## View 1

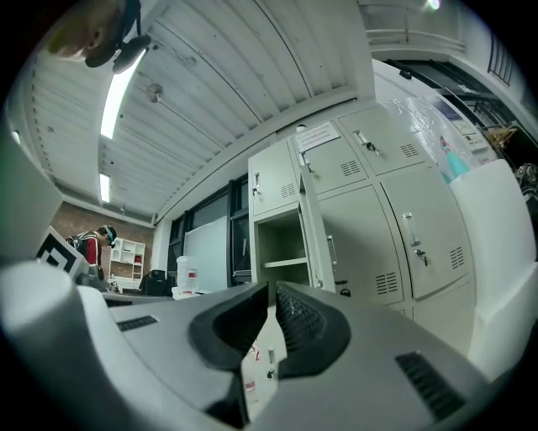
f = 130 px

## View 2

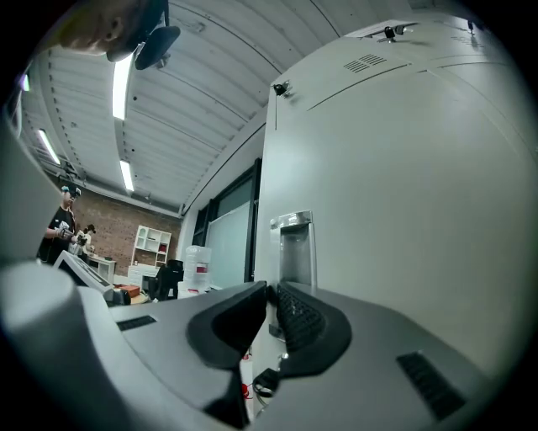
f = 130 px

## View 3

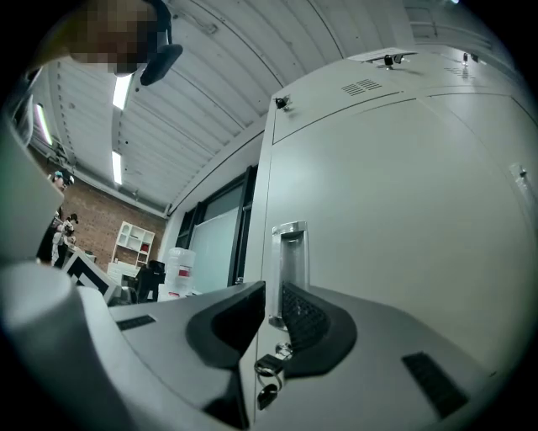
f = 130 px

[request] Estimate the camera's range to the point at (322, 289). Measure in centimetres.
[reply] Looking through the camera, the point at (322, 289) is about 10.3 centimetres away.
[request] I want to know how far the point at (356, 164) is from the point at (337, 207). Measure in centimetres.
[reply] The distance of the point at (356, 164) from the point at (337, 207) is about 5.3 centimetres.
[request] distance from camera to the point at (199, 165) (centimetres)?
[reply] Seen from the camera, the point at (199, 165) lies at a depth of 210.1 centimetres.
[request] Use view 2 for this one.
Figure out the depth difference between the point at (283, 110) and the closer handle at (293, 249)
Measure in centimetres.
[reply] The depth of the point at (283, 110) minus the depth of the handle at (293, 249) comes out to 9.7 centimetres.
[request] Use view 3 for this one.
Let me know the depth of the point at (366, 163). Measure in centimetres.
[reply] The point at (366, 163) sits 10.6 centimetres from the camera.
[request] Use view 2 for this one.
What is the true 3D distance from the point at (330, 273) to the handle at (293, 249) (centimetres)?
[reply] The Euclidean distance from the point at (330, 273) to the handle at (293, 249) measures 4.0 centimetres.
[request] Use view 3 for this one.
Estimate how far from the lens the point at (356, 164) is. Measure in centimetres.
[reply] The distance from the camera to the point at (356, 164) is 11.3 centimetres.
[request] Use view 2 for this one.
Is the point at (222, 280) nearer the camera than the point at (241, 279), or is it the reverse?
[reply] For the point at (222, 280) versus the point at (241, 279), closer to the camera is the point at (241, 279).
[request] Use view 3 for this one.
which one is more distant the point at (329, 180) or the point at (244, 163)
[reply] Given the point at (329, 180) and the point at (244, 163), the farther one from the lens is the point at (244, 163).
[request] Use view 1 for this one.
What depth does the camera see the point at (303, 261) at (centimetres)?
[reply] The estimated depth of the point at (303, 261) from the camera is 50.9 centimetres.
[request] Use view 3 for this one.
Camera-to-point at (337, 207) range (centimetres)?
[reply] The scene depth at the point at (337, 207) is 11.2 centimetres.
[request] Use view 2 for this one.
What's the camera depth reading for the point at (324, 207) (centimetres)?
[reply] In camera coordinates, the point at (324, 207) has a depth of 11.2 centimetres.
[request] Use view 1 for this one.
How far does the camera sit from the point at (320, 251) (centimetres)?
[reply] The distance between the lens and the point at (320, 251) is 22.8 centimetres.
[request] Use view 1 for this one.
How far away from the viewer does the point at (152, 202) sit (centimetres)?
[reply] Along the camera's viewing axis, the point at (152, 202) is 267.6 centimetres out.
